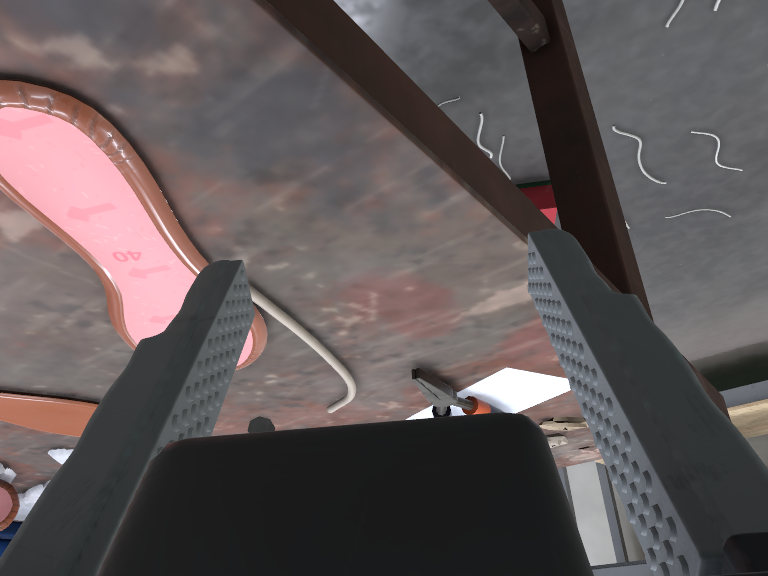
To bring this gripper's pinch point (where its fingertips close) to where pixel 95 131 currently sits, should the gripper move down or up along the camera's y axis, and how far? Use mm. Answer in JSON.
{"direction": "up", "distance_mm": 50}

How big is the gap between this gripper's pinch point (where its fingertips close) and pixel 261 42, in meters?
0.087

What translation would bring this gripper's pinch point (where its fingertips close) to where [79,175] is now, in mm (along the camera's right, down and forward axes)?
(-115, -38, 71)

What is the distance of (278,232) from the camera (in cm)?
29.3

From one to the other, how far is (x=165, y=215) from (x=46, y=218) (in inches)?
1.85

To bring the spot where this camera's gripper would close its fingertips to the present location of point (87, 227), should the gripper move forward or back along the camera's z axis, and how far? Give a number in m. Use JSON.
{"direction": "forward", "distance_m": 0.101}

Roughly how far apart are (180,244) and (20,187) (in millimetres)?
66

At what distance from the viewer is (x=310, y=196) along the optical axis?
27.0 centimetres

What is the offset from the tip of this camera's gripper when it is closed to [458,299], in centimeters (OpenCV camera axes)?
(4.1, 1.0, 19.5)

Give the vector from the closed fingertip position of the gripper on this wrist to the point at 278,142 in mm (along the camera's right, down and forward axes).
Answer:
(-40, -51, 71)

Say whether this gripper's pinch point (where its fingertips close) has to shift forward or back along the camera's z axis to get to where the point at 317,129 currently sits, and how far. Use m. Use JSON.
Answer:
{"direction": "forward", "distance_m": 0.066}

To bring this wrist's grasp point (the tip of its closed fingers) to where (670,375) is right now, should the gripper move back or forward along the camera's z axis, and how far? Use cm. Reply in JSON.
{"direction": "back", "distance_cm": 6.5}

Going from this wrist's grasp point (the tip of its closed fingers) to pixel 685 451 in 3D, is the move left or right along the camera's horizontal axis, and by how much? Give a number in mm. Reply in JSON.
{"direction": "right", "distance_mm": 40}

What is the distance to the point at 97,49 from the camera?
0.197 meters

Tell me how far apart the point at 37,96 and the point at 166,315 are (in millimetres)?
160

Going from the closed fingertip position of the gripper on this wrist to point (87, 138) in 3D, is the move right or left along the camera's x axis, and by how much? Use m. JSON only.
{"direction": "left", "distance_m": 0.104}

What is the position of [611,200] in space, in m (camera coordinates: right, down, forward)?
(0.269, -0.104, 0.759)

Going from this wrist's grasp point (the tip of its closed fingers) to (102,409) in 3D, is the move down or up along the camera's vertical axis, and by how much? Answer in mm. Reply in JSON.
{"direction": "down", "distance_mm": 25}

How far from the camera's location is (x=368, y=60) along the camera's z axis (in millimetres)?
238

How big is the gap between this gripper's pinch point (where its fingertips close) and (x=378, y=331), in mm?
230
